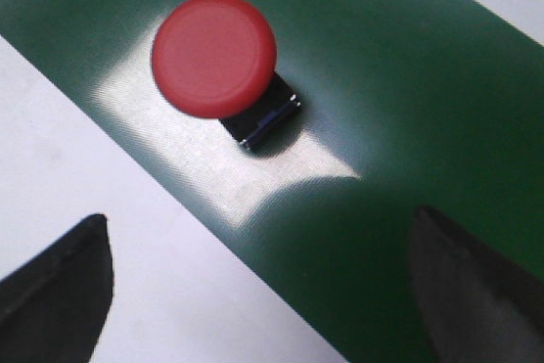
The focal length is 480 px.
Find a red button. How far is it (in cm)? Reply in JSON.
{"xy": [214, 47], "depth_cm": 13.6}
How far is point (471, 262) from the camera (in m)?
0.087
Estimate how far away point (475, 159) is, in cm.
19.5
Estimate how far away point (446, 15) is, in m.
0.205
